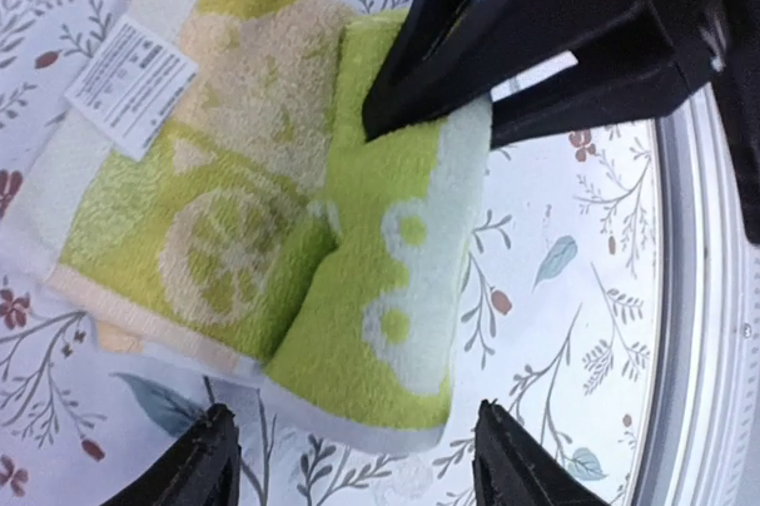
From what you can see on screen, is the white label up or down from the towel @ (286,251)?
up
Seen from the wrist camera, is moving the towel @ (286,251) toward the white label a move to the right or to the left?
left
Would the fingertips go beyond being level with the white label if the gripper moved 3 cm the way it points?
No.
